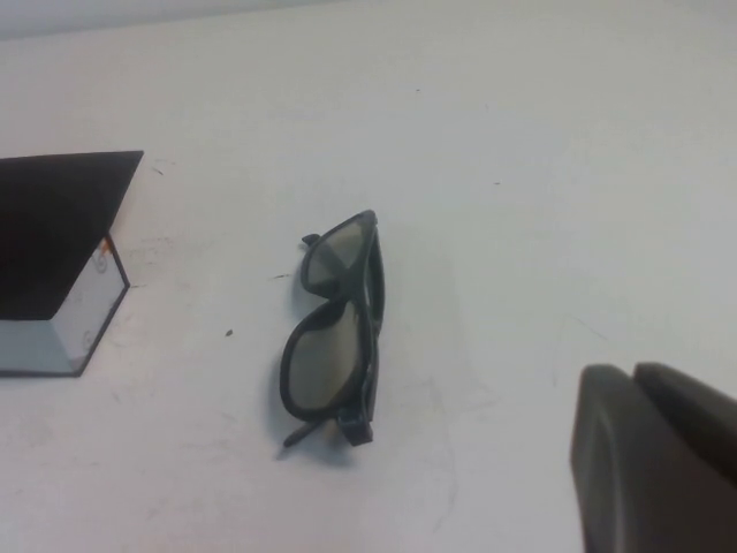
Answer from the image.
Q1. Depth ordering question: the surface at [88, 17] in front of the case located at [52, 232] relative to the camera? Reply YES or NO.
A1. NO

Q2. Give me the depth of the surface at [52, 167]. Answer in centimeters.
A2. 40.9 centimeters

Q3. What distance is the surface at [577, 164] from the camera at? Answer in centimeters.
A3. 44.0 centimeters

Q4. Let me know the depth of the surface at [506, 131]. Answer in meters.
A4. 0.480 meters

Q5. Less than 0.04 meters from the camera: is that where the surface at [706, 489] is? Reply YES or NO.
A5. NO

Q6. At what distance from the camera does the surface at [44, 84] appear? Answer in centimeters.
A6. 61.1 centimeters

